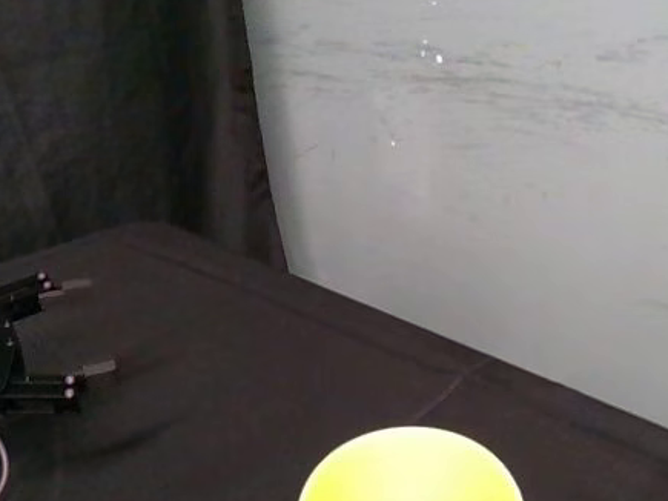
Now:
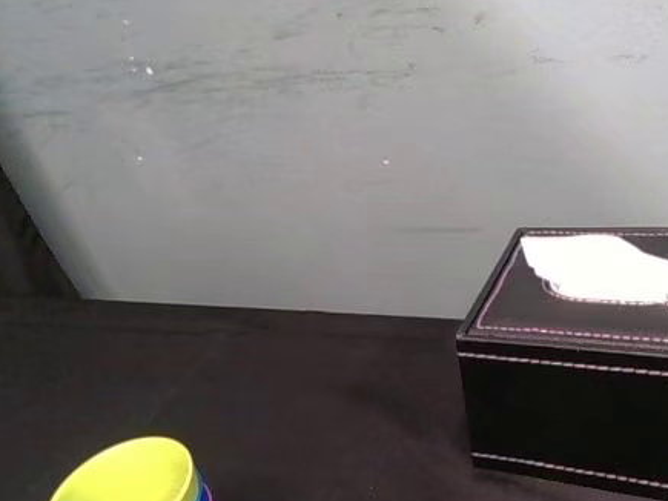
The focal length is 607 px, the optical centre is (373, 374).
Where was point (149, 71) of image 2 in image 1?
[439, 59]
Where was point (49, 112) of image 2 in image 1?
[319, 75]
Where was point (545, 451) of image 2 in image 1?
out of view
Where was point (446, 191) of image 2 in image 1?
out of view
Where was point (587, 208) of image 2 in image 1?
out of view
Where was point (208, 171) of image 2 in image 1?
[461, 177]
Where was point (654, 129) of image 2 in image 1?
out of view
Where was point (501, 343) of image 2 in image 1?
out of view
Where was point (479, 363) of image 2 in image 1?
out of view
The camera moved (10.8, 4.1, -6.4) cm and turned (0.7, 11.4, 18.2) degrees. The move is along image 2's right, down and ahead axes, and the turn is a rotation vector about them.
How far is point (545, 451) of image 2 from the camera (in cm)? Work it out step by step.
In image 1: out of view, so can't triangulate
Depth by eye ~ 33.1 cm
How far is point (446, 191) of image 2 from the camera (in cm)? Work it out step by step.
In image 1: out of view, so can't triangulate
Depth by eye ~ 70.4 cm
